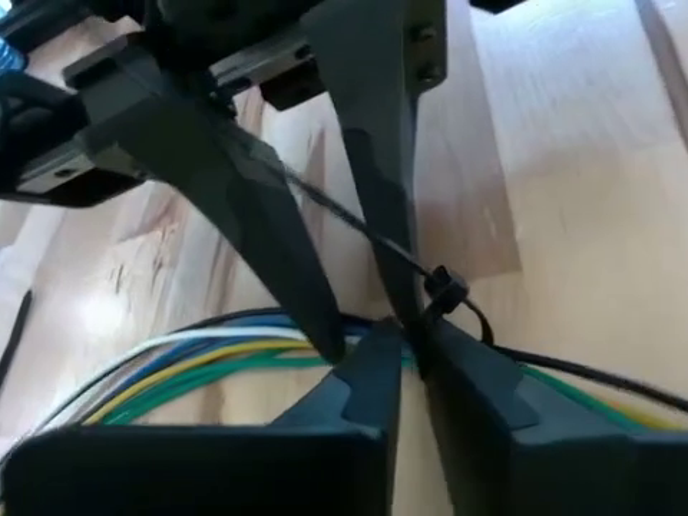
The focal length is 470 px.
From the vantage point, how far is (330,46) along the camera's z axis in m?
0.112

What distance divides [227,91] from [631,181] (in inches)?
4.50

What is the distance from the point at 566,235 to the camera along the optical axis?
4.68 inches

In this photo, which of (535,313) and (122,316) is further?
(122,316)

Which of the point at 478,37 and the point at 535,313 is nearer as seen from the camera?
the point at 535,313

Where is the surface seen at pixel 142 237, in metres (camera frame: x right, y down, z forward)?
(-0.092, -0.009, 0.215)

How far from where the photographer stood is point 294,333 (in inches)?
5.82

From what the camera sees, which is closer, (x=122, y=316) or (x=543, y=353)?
(x=543, y=353)

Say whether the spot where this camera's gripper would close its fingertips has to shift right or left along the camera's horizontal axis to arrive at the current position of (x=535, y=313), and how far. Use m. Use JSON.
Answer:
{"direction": "right", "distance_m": 0.034}

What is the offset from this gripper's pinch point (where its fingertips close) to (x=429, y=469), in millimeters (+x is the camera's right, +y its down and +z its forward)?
(6, 30, -1)

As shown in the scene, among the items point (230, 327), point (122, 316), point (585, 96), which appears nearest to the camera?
point (585, 96)

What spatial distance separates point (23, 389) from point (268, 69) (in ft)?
0.563

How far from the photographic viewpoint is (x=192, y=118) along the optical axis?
11.5 cm

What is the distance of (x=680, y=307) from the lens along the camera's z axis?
0.322 feet

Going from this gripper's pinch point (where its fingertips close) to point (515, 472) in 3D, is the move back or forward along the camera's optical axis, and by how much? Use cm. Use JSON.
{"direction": "back", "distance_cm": 6.0}

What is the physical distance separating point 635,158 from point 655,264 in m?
0.032

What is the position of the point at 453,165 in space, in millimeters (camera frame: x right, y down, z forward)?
(35, -30, 149)

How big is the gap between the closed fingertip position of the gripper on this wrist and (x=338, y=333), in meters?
0.025

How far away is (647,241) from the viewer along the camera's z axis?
0.108 meters

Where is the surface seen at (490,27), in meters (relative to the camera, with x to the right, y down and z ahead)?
(0.056, -0.087, 0.173)

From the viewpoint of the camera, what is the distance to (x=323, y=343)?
0.411 feet

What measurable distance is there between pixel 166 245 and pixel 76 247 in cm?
6.8

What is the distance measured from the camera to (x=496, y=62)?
16.3 centimetres

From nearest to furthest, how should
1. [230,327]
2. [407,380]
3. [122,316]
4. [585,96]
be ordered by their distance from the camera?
[407,380]
[585,96]
[230,327]
[122,316]

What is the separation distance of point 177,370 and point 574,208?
137mm

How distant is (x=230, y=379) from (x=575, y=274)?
0.108m

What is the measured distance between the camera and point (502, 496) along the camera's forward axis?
53mm
